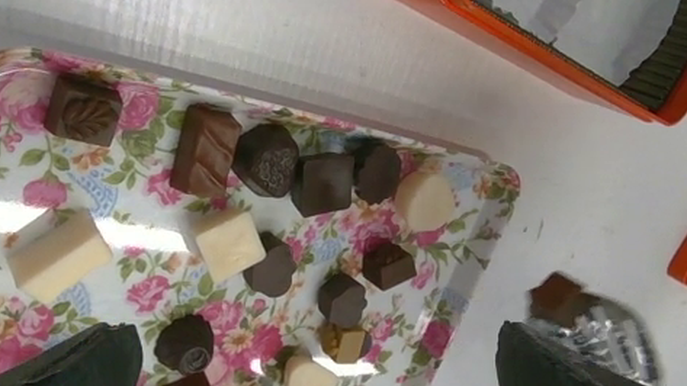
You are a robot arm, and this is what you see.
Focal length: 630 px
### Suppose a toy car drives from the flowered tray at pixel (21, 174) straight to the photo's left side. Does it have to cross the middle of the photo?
no

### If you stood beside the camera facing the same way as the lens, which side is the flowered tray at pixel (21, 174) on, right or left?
left

